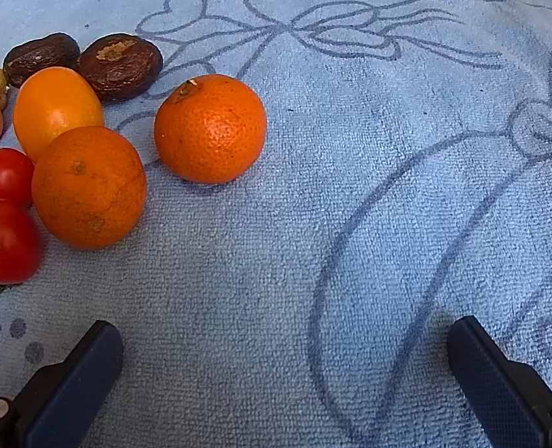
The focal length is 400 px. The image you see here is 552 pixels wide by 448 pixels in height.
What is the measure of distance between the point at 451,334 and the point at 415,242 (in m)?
0.034

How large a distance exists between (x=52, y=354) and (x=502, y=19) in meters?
0.285

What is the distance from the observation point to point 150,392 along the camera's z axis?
0.102 meters

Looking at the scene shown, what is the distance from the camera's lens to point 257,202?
13.5 centimetres

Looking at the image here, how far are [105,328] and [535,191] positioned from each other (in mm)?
156

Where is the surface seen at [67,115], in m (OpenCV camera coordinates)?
(-0.076, -0.039, 0.128)

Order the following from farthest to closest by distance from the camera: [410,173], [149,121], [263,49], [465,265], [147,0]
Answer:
[147,0] → [263,49] → [149,121] → [410,173] → [465,265]

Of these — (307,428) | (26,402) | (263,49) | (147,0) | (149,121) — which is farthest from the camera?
(147,0)

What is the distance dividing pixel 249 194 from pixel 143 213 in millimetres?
38

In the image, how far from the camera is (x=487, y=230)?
0.125 m

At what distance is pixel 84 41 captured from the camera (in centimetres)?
20.0

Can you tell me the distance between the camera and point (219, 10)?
0.205 metres

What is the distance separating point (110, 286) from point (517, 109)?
18.5 cm

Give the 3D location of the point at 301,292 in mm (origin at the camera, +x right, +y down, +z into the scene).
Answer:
(8, 20, 118)

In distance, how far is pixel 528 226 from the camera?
0.124m

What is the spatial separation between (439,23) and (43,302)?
0.773ft

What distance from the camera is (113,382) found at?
0.100 meters

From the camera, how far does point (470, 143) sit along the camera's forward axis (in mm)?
145

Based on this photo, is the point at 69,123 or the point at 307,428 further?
the point at 69,123

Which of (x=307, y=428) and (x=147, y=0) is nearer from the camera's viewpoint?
(x=307, y=428)

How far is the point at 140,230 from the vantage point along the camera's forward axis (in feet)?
0.429

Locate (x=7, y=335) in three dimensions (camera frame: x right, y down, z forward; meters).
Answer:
(-0.091, 0.038, 0.109)
